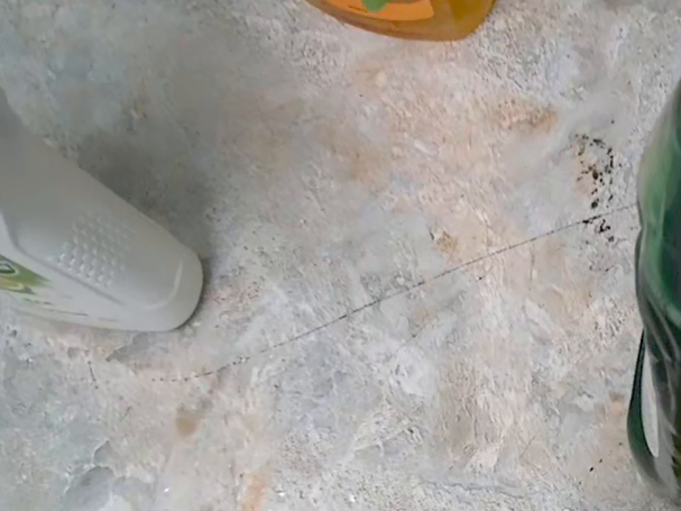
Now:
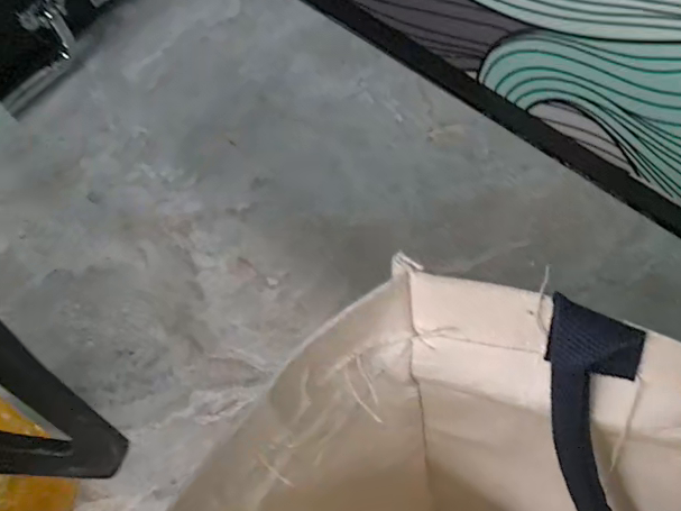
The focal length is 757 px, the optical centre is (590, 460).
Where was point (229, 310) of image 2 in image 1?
out of view
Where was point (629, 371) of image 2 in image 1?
out of view
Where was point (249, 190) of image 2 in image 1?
out of view
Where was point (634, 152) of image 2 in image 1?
out of view
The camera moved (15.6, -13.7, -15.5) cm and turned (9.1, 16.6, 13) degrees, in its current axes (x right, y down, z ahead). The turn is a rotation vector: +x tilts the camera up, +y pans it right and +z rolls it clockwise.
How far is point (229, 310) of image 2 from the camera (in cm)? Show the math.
Match in image 1: out of view, so can't triangulate
Depth ~ 53.2 cm
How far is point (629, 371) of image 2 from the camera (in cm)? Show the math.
Match in image 1: out of view, so can't triangulate
Depth ~ 30.7 cm
